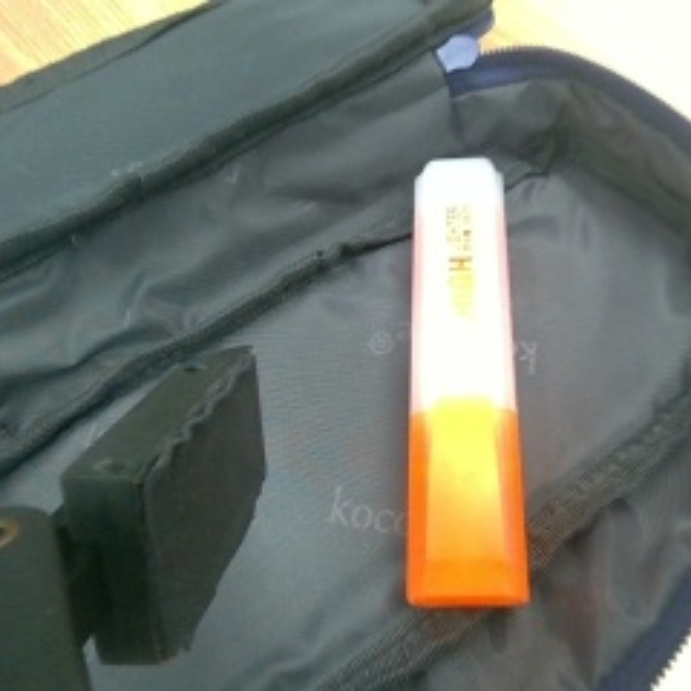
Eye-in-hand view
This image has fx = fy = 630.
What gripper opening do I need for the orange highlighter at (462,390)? 2.4cm
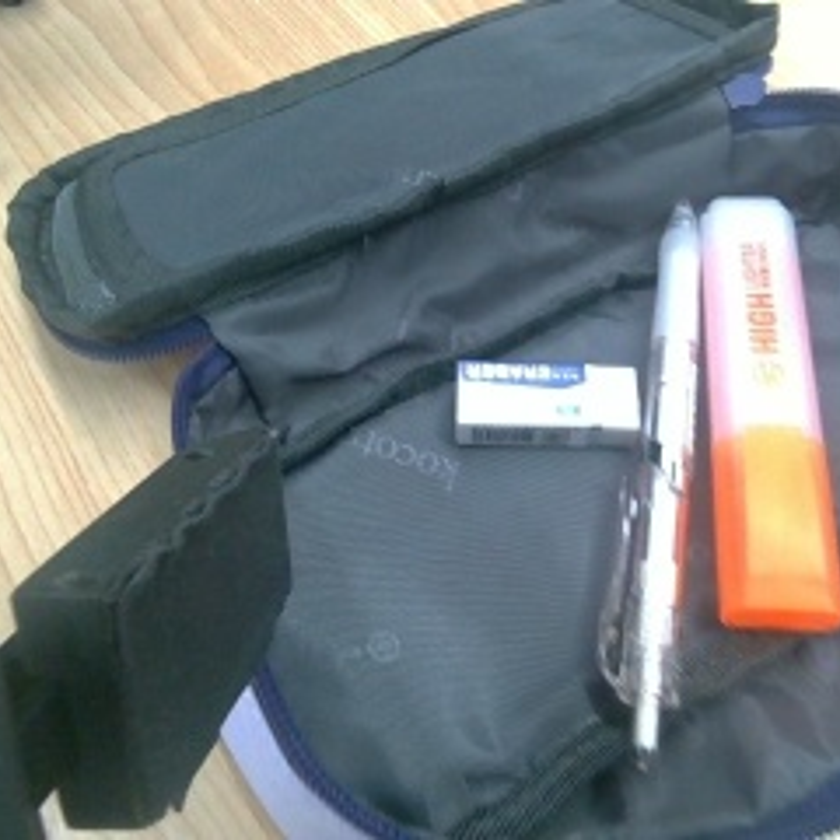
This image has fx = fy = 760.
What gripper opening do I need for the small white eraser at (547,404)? 1.9cm
